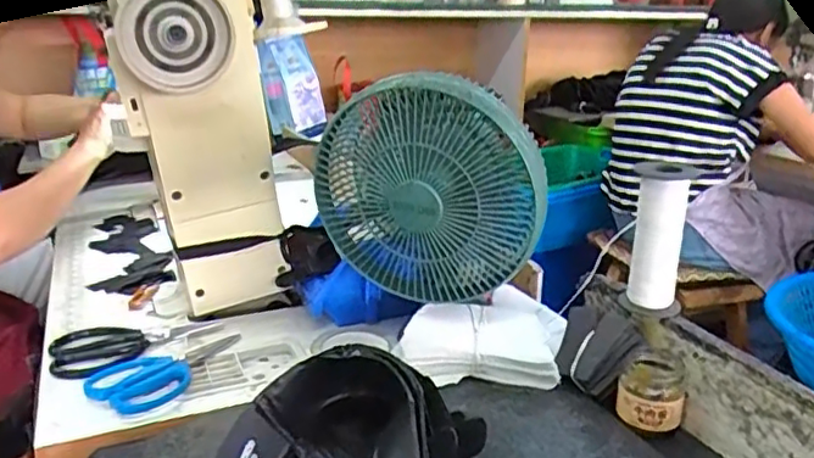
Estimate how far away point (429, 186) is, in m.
0.649
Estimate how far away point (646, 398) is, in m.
0.631
